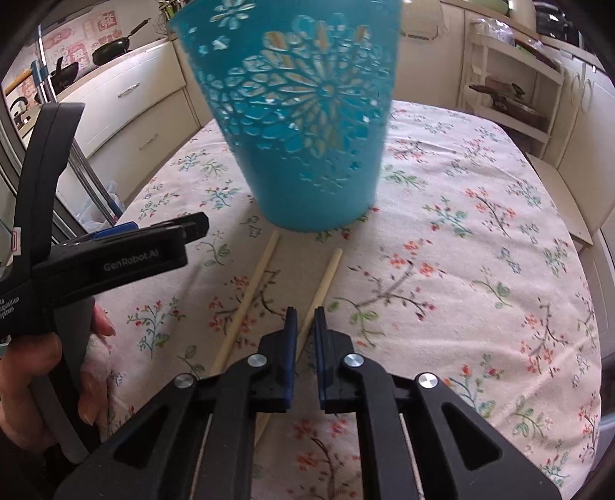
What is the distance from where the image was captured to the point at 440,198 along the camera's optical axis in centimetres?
17.1

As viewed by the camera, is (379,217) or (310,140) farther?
(379,217)

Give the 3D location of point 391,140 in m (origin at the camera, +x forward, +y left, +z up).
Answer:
(0.229, -0.093, 0.130)

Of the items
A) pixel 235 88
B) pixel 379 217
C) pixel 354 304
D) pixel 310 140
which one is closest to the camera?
pixel 235 88

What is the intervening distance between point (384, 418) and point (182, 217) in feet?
0.49

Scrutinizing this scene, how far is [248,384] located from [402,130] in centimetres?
29.5

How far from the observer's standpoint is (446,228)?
0.502 feet

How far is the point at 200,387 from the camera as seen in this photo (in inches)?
2.66

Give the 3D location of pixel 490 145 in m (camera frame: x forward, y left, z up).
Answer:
(0.214, -0.240, 0.147)

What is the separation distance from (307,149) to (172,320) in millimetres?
135

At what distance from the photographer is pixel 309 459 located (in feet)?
0.27

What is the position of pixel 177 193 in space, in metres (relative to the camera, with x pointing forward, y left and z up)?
(0.224, 0.142, 0.070)

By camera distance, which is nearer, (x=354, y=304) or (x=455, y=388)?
(x=455, y=388)

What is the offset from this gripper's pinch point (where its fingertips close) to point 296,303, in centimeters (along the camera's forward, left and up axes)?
(0.7, 0.7, 1.0)

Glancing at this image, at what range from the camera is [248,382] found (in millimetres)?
67

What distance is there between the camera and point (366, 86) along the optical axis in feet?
0.27

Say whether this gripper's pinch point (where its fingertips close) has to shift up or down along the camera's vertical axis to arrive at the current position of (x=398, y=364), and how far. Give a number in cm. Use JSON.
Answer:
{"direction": "down", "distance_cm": 1.9}

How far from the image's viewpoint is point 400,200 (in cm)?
17.5

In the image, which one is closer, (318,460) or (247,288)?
(318,460)

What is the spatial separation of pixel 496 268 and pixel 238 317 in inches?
6.93

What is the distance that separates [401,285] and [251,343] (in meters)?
0.09

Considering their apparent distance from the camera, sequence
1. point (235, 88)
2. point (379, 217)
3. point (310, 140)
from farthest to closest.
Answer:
point (379, 217) > point (310, 140) > point (235, 88)

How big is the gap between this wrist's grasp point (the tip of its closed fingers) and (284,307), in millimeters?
18

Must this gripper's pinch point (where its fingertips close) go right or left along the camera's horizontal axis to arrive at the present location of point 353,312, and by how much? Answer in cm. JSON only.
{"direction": "right", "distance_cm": 2.5}

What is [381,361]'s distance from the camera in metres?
0.11

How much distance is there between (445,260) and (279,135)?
0.13m

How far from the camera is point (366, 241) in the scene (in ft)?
0.51
